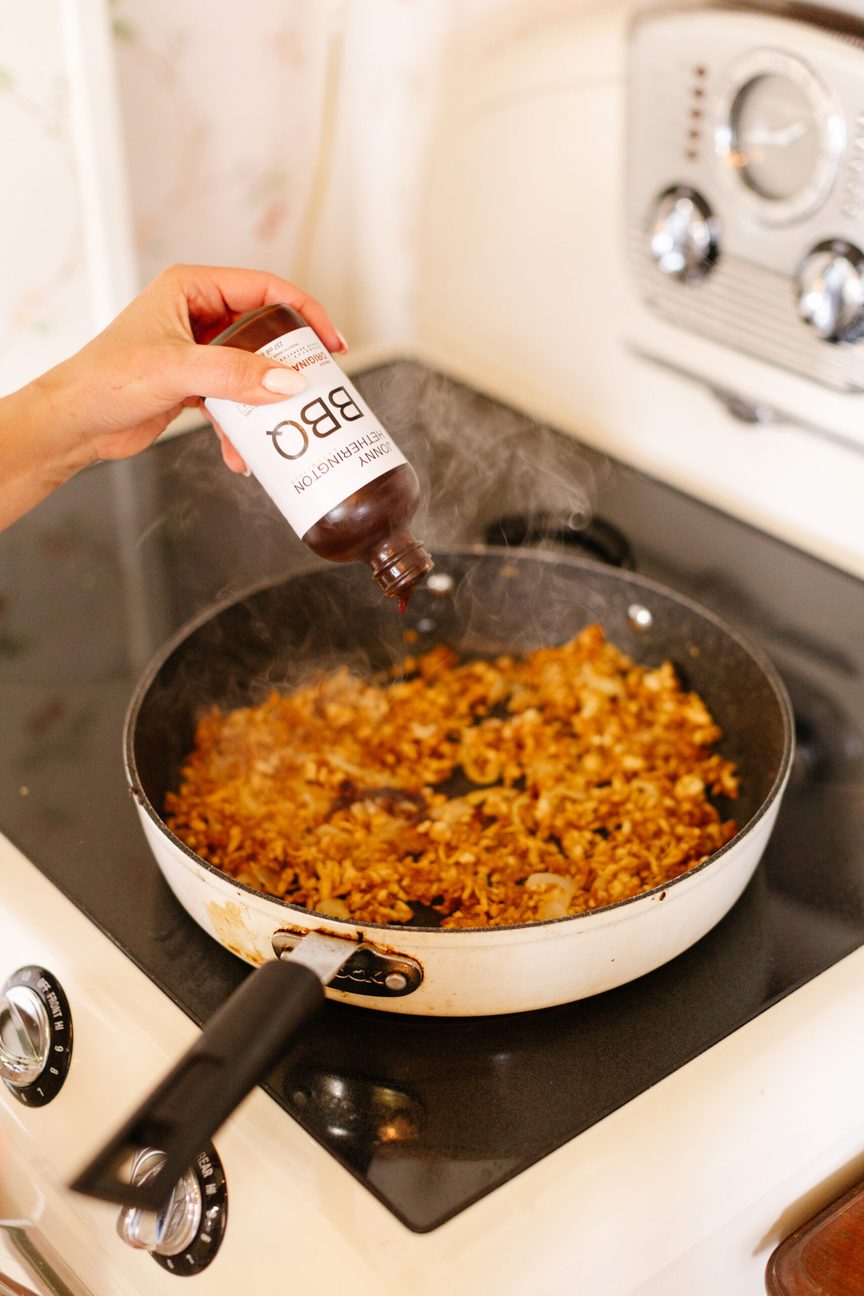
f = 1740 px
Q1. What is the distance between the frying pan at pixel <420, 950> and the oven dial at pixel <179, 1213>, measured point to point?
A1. 12.7 centimetres

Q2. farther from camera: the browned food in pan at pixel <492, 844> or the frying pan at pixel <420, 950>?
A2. The browned food in pan

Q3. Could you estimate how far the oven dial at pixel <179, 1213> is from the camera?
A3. 62.4 centimetres

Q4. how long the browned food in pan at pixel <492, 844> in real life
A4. 26.5 centimetres

